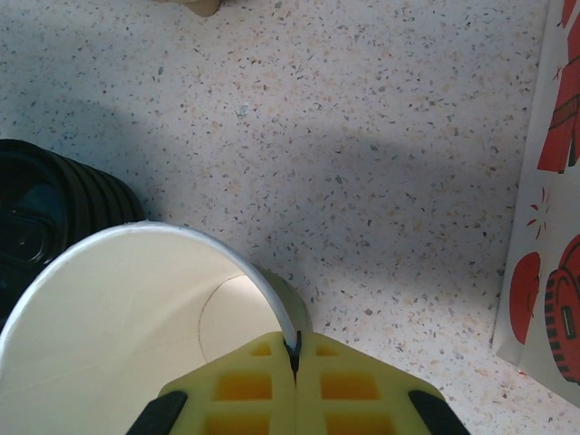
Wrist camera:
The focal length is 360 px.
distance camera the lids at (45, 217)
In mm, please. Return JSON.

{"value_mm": 183}

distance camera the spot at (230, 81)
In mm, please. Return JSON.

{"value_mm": 219}

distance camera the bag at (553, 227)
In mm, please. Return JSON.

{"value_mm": 145}

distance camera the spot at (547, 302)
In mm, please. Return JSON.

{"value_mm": 134}

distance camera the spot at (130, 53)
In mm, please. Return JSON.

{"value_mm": 233}

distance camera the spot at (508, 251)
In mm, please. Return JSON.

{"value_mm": 181}

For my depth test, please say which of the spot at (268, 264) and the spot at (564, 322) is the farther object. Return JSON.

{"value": "spot at (268, 264)"}

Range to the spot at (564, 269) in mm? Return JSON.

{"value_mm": 127}

